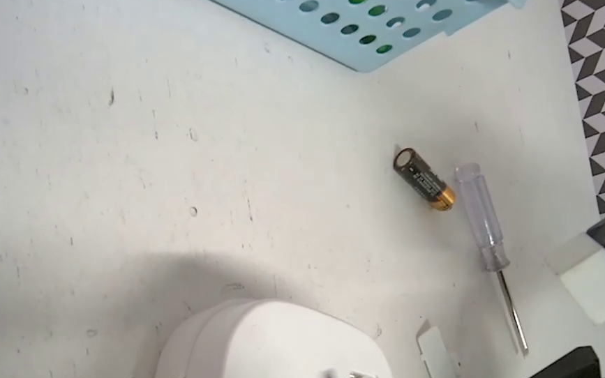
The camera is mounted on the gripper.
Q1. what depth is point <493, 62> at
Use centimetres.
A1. 49.8 cm

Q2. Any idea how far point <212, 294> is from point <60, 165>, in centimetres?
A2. 7.3 cm

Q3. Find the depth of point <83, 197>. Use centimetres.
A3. 14.9 cm

